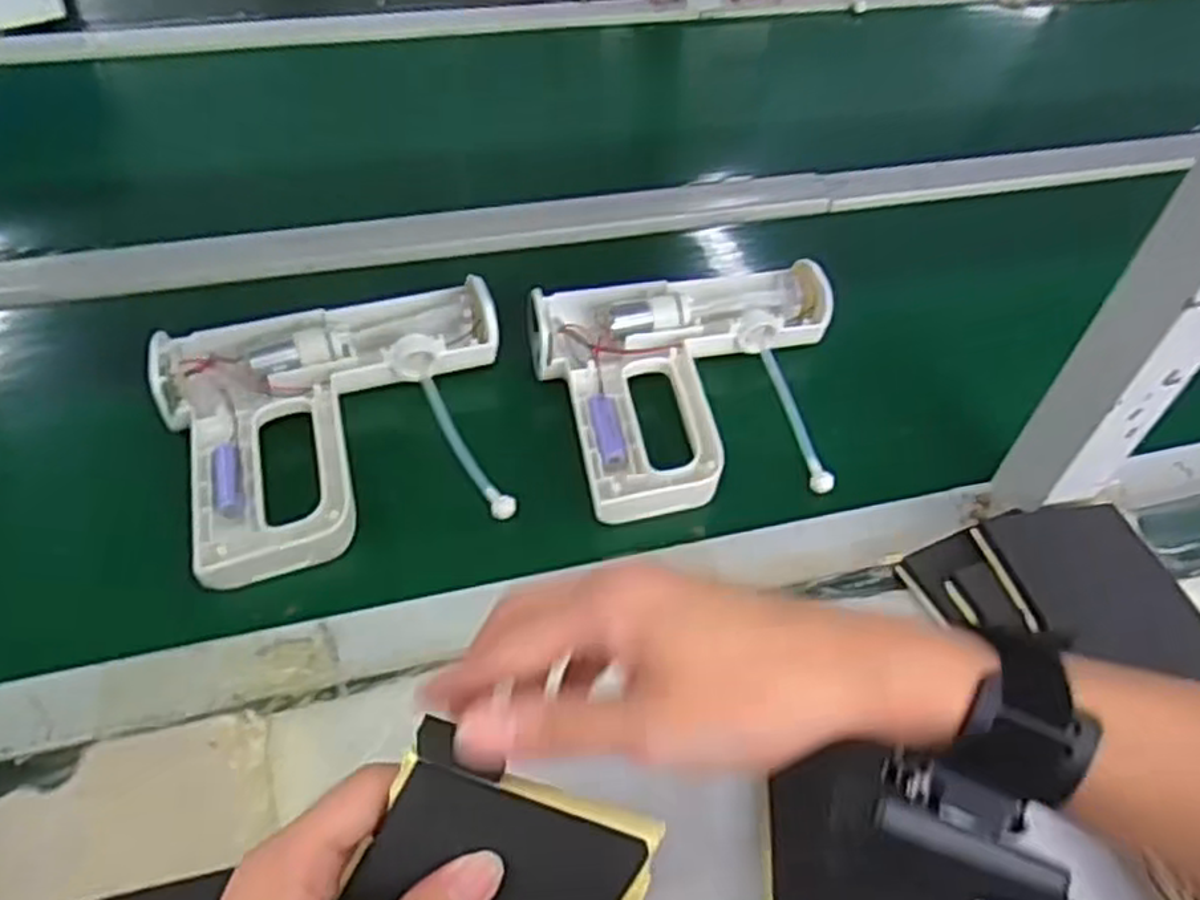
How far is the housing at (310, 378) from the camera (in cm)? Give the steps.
Opposite edges: (153, 401), (499, 339)
Physical span: about 22.1 cm
Span in pixels = sqrt((499 - 153)^2 + (401 - 339)^2) = 352 px
Focal length: about 900 px
Distance = focal length * physical span / span in pixels = 900 * 22.1 / 352 = 56.5 cm
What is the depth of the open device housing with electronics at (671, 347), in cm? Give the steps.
Opposite edges: (529, 311), (833, 311)
Physical span: about 20.7 cm
Span in pixels = 833 - 529 = 304 px
Distance = focal length * physical span / span in pixels = 900 * 20.7 / 304 = 61.3 cm
